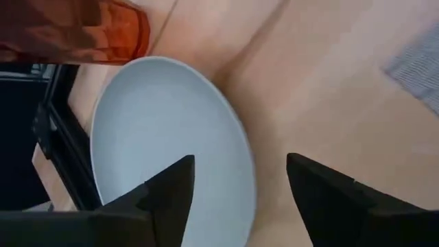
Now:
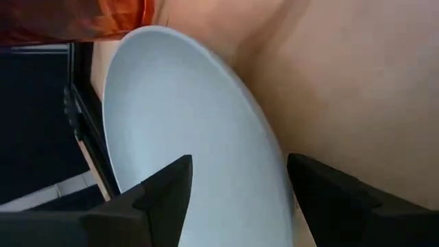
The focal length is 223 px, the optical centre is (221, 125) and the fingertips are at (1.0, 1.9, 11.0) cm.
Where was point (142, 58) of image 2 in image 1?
[138, 81]
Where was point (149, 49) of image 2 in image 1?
[146, 74]
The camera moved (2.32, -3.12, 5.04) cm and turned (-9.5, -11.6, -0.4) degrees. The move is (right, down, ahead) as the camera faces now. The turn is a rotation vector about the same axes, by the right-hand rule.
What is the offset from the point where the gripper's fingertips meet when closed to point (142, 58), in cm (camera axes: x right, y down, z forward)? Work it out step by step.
Match in image 1: (138, 81)
Lens distortion: small
Without the rotation = (138, 81) rotated by (9.5, 11.6, 0.4) degrees = (184, 44)
Disparity in x = 184 - 142 = 42 px
Pixels from centre = 184 - 221 = -37 px
Depth = (focal length · move right - pixels from centre · move ahead) / disparity = (223 · 2.32 - (-37) · 5.04) / 42 = (517.36 - (-186.48)) / 42 = 703.84 / 42 = 16.8 cm
Right of the camera = (x - centre x) · depth / focal length = (142 - 221) · 16.8 / 223 = -6.0 cm
Down from the camera = (y - centre y) · depth / focal length = (58 - 125) · 16.8 / 223 = -5.0 cm
From the fingertips = (right, down, depth) - fingertips = (-6.0, -5.0, 16.8) - (1.0, 1.9, 11.0) = (-7.0, -6.9, 5.8) cm
Would the fingertips close on that exact spot? no
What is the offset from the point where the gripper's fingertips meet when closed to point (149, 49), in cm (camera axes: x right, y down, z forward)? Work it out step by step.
Match in image 1: (146, 74)
Lens distortion: small
Without the rotation = (146, 74) rotated by (9.5, 11.6, 0.4) degrees = (192, 36)
Disparity in x = 192 - 149 = 43 px
Pixels from centre = 192 - 221 = -29 px
Depth = (focal length · move right - pixels from centre · move ahead) / disparity = (223 · 2.32 - (-29) · 5.04) / 43 = (517.36 - (-146.16)) / 43 = 663.52 / 43 = 15.4 cm
Right of the camera = (x - centre x) · depth / focal length = (149 - 221) · 15.4 / 223 = -5.0 cm
Down from the camera = (y - centre y) · depth / focal length = (49 - 125) · 15.4 / 223 = -5.2 cm
From the fingertips = (right, down, depth) - fingertips = (-5.0, -5.2, 15.4) - (1.0, 1.9, 11.0) = (-6.0, -7.1, 4.4) cm
Would the fingertips close on that exact spot? no
